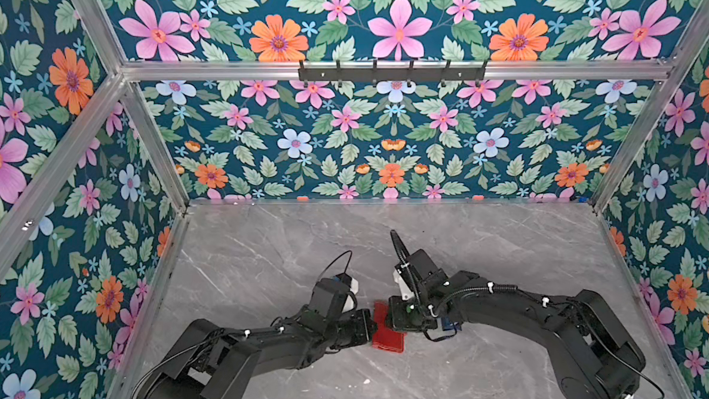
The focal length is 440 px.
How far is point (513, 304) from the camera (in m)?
0.605
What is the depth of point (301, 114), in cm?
105.9
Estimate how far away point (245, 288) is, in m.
1.058
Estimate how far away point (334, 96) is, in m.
1.019
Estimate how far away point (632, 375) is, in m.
0.532
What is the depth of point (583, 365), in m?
0.510
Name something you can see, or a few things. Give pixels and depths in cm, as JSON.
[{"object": "metal hook rail", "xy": [338, 74], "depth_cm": 94.1}]
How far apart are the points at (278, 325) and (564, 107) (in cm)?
83.9
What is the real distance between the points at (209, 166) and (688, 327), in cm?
121.0
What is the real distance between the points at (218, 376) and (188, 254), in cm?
71.9
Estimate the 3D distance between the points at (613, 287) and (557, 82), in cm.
50.0
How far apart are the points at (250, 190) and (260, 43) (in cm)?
44.1
